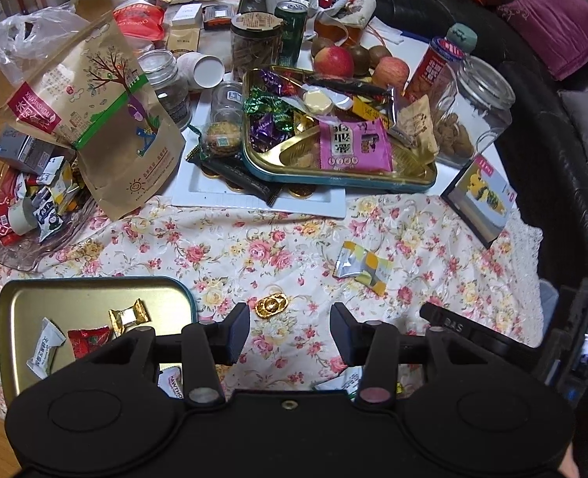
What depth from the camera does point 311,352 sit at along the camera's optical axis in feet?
1.034

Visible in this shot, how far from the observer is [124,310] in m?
0.285

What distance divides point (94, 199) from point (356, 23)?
23.00 inches

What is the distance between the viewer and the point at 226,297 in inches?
12.74

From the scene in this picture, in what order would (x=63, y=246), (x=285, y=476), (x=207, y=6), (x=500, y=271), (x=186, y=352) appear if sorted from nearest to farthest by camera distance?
(x=285, y=476) → (x=186, y=352) → (x=63, y=246) → (x=500, y=271) → (x=207, y=6)

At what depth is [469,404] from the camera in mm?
50

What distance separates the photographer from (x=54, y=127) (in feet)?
0.679

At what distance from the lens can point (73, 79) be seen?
8.18 inches

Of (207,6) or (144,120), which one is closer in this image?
(144,120)

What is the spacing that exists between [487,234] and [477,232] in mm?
19

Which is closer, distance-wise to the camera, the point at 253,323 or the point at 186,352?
the point at 186,352

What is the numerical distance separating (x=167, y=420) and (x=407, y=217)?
396mm

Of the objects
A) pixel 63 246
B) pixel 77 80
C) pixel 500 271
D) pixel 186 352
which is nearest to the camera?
pixel 186 352

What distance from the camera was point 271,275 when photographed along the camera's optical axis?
338mm

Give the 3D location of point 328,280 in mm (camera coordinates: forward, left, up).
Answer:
(347, -41, -50)

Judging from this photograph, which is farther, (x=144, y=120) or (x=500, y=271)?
(x=500, y=271)

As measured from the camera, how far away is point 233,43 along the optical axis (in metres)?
0.372

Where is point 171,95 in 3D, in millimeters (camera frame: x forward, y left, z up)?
(337, 167, 196)

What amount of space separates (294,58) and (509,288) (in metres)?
0.540

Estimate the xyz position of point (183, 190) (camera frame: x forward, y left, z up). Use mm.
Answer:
(346, 140, 61)

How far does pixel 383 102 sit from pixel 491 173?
0.778ft

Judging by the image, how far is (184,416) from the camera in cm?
5.1

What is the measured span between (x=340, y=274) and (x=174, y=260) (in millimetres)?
200
